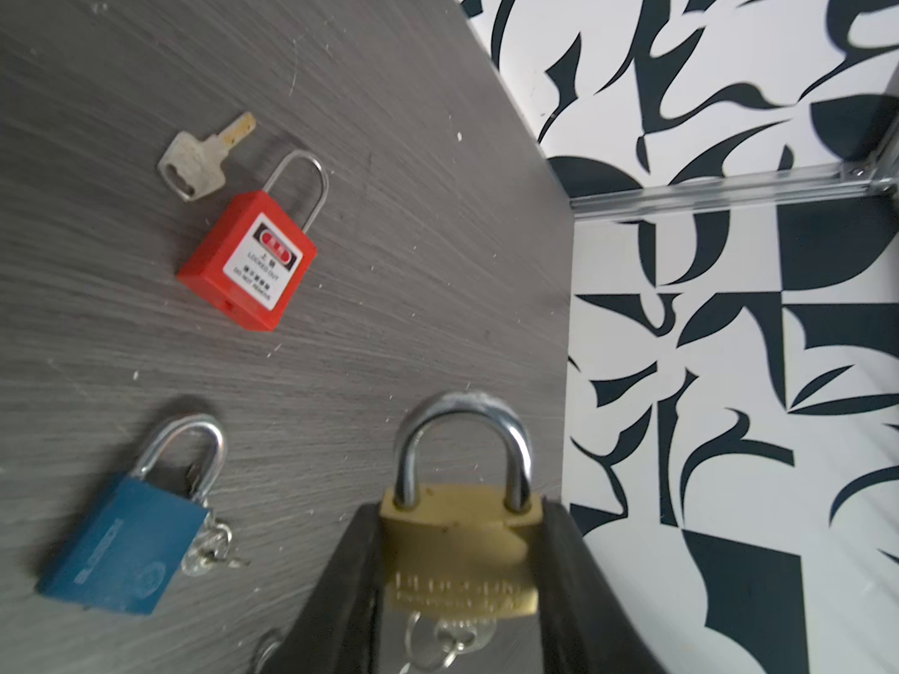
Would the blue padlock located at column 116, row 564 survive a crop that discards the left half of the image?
No
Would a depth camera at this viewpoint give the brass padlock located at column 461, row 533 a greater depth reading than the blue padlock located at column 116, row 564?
No
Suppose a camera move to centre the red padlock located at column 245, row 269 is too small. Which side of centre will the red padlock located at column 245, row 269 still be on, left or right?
Left
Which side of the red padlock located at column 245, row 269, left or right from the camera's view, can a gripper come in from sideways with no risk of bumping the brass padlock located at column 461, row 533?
Left
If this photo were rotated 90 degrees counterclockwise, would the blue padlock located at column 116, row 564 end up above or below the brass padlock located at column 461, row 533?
Below
